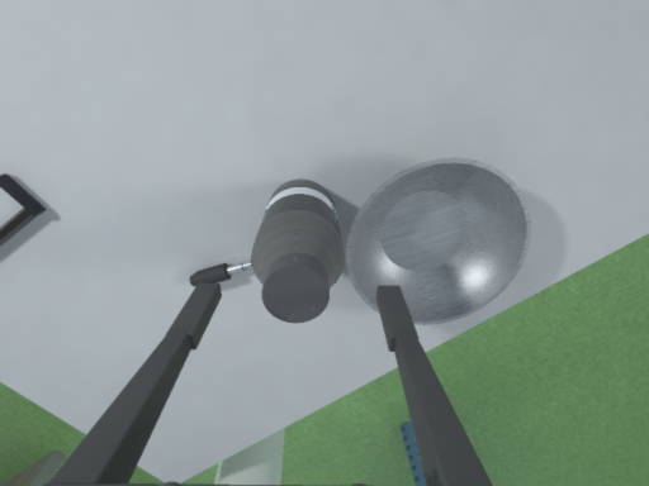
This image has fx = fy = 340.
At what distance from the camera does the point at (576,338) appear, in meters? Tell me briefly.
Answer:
The distance from the camera to the point at (576,338) is 1.180 meters.
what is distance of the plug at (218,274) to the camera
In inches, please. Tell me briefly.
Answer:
In camera coordinates, the plug at (218,274) has a depth of 9.9 inches.
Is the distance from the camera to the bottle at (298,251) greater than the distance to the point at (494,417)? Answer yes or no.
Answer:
No.
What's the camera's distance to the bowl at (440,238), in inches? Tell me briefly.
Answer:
From the viewpoint of this photo, the bowl at (440,238) is 10.0 inches away.
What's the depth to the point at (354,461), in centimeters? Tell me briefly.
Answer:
The point at (354,461) has a depth from the camera of 142.5 centimeters.
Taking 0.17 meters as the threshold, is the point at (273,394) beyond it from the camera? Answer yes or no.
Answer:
Yes.
